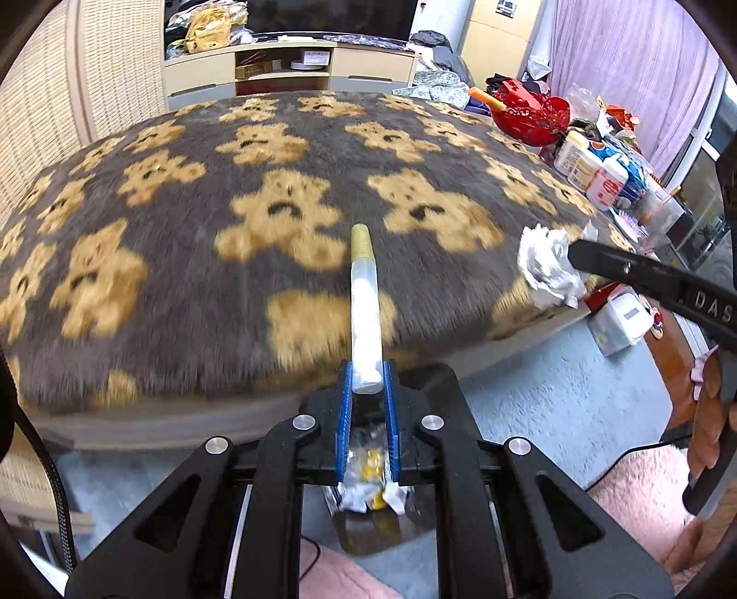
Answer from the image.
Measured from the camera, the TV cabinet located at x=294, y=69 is 116.8 cm away.
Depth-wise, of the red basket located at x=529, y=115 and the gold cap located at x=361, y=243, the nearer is the gold cap.
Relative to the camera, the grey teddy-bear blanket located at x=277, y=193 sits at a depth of 23.3 cm.
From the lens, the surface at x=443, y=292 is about 19.7 cm away.
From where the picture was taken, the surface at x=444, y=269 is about 21.0 cm away.
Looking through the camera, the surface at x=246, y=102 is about 39.6 cm away.
